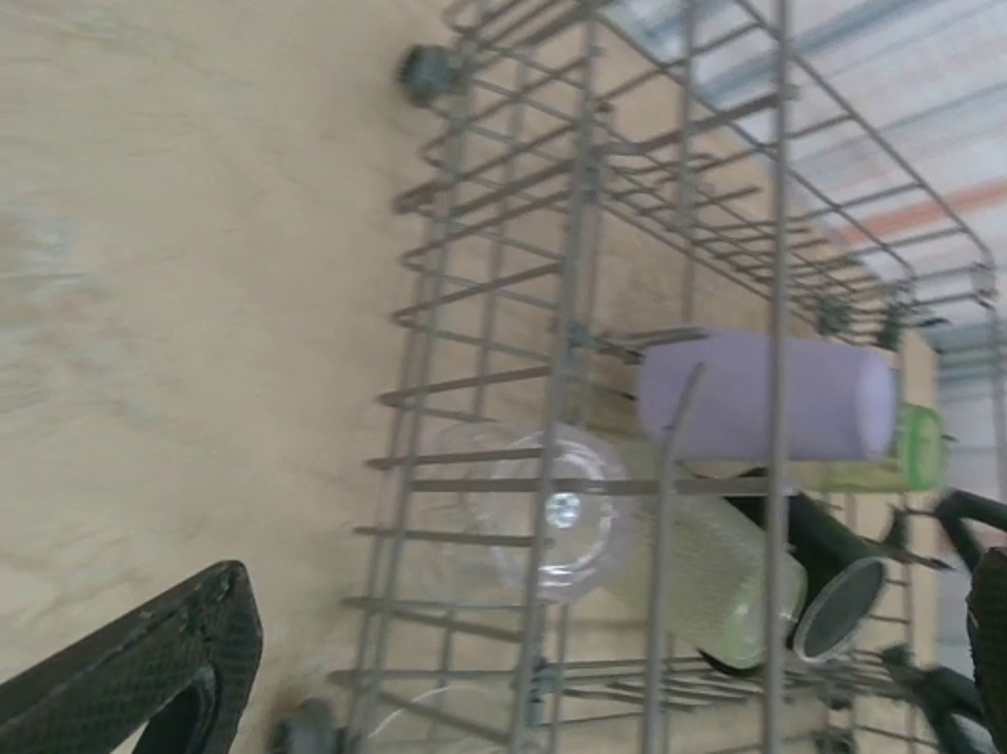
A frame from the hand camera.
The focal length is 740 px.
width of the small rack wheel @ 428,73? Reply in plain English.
A grasp on the small rack wheel @ 428,73 requires a jaw opening of about 3.0 cm.
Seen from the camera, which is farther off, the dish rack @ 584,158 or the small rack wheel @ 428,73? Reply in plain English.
Comparing the dish rack @ 584,158 with the small rack wheel @ 428,73, the object at greater depth is the small rack wheel.
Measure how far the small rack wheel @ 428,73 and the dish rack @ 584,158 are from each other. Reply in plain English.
A string stretched from the small rack wheel @ 428,73 to the dish rack @ 584,158 would measure 16.4 cm.
